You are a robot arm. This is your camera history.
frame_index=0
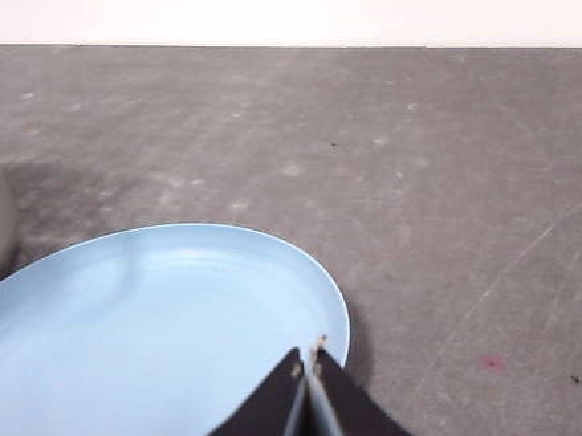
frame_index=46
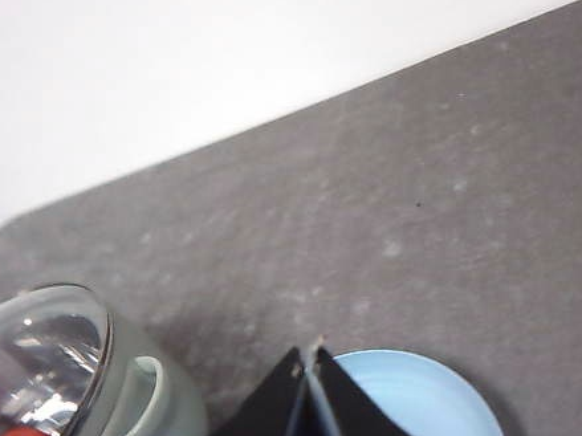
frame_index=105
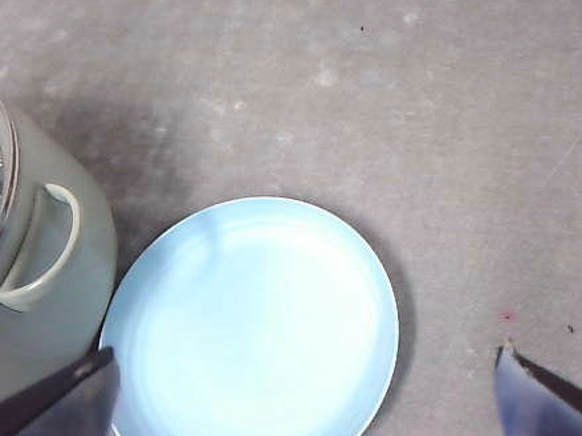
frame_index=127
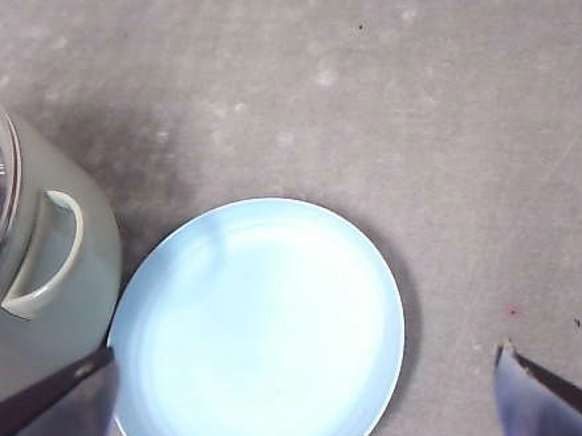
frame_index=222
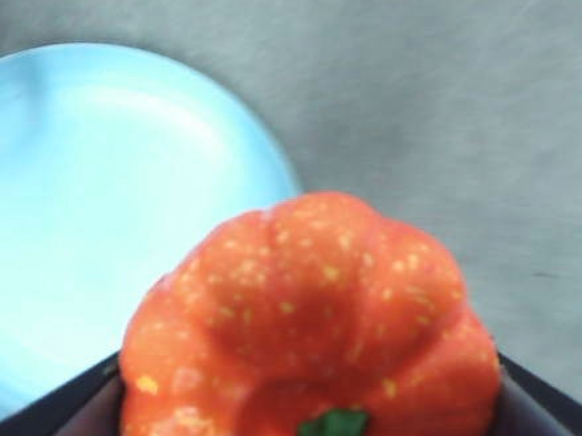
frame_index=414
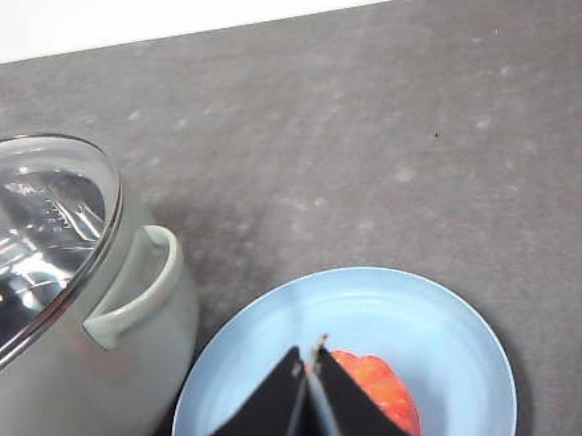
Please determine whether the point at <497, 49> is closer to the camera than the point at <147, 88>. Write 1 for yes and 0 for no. 1
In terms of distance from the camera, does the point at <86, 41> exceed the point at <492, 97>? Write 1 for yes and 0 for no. 1
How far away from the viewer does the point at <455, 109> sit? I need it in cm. 55.3
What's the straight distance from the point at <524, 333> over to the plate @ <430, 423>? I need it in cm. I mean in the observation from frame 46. 8.8
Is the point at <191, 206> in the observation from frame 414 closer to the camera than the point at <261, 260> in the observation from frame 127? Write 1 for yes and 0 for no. 0
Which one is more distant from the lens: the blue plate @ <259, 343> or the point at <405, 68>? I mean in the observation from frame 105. point at <405, 68>
